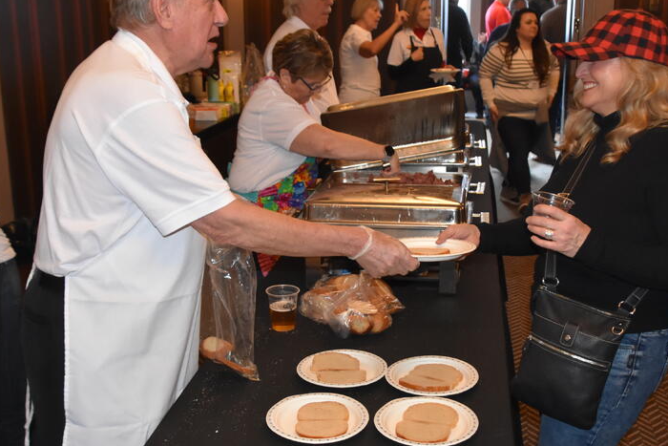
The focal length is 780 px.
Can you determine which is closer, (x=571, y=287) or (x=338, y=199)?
(x=571, y=287)

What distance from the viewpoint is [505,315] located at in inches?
79.2

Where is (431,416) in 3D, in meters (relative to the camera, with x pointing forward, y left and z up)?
(1.37, -0.17, -0.34)

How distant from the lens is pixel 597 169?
5.14 ft

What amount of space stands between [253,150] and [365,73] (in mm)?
2342

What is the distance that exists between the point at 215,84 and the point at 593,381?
4356 millimetres

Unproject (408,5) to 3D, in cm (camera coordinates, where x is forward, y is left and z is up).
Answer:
(565, -54, 158)

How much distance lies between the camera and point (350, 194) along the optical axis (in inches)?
89.2

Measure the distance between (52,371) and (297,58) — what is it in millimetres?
1480

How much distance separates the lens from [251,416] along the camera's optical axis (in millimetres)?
1419

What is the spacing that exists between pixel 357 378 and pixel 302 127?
4.31 ft

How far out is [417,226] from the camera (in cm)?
208

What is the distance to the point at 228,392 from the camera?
1511mm

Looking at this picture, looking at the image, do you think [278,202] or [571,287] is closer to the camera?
[571,287]

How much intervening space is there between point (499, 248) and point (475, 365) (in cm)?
41

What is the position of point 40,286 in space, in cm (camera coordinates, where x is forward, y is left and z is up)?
(157, 59, -13)

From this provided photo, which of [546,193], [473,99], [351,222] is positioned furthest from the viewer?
[473,99]

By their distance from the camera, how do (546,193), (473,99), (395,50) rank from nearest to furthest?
(546,193)
(395,50)
(473,99)

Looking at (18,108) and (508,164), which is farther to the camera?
(508,164)

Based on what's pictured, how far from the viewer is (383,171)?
2.85 metres

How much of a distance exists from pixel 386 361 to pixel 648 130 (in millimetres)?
694

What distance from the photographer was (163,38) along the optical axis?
1.51 m

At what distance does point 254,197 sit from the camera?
9.39ft
